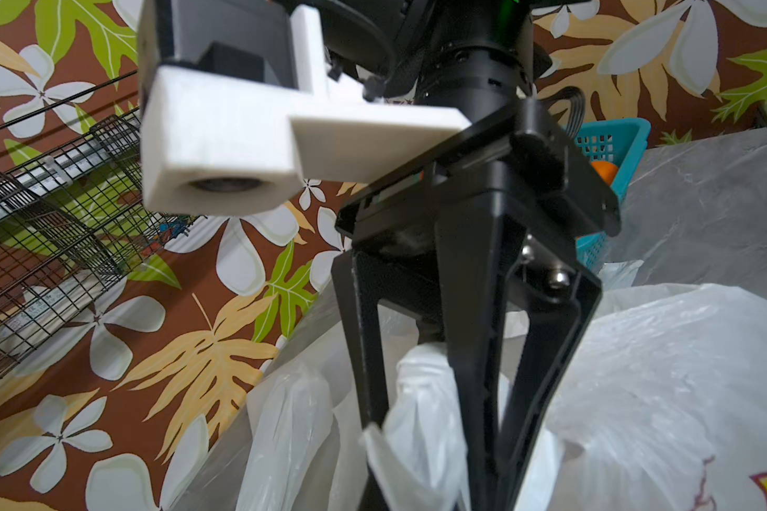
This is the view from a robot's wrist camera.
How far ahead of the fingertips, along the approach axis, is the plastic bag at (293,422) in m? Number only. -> 0.13
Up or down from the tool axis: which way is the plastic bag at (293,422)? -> down
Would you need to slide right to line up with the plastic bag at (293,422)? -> no
